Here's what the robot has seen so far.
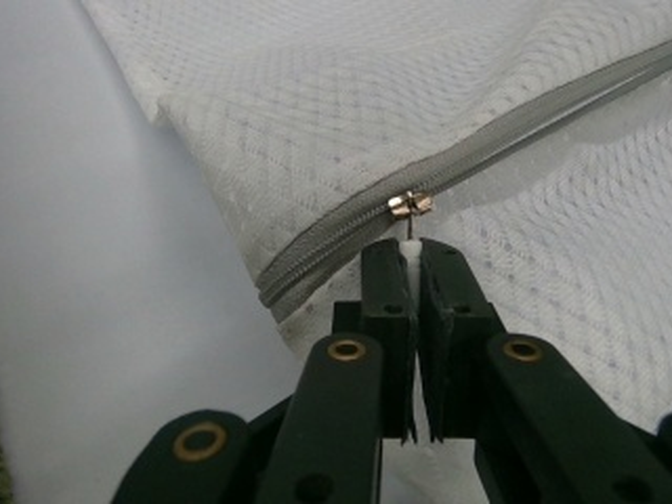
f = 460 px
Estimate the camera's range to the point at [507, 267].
Roughly 5.6in
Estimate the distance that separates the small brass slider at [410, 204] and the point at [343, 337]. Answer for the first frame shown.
Roughly 2.0in
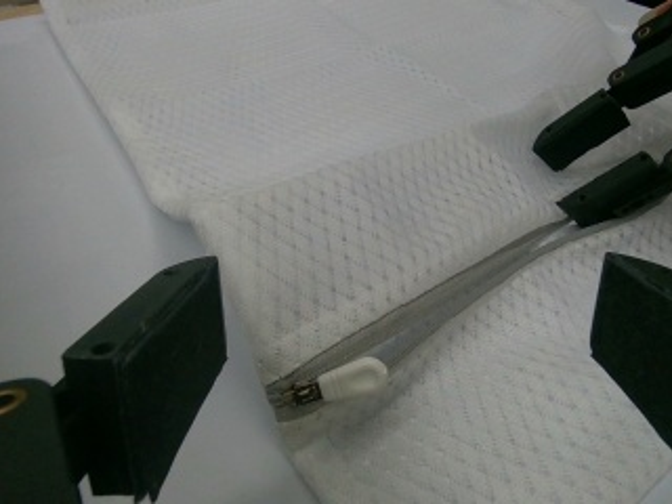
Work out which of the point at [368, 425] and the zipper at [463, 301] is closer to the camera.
The point at [368, 425]
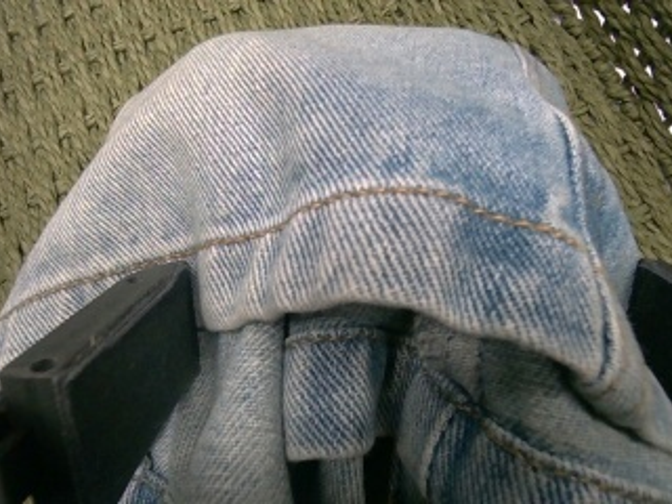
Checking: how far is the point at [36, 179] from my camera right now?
Roughly 7.2in
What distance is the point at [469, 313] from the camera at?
Roughly 2.5in
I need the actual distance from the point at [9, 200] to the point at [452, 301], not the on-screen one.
Roughly 7.4in
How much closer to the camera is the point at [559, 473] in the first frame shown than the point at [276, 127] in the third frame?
1.4in
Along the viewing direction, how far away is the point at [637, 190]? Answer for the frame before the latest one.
Roughly 7.4in
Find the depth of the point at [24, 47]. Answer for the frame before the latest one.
Roughly 13.1in
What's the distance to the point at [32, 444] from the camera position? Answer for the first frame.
Roughly 4.9in
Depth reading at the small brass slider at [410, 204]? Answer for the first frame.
Roughly 4.6in
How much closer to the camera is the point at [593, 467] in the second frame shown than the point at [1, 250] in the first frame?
0.9in
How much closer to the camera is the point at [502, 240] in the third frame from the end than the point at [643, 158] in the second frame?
1.6in
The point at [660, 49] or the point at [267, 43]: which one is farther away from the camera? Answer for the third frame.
The point at [660, 49]
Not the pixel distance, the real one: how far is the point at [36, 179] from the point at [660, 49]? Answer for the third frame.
Roughly 9.0in
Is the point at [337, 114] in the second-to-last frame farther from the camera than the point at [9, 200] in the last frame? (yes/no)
Yes
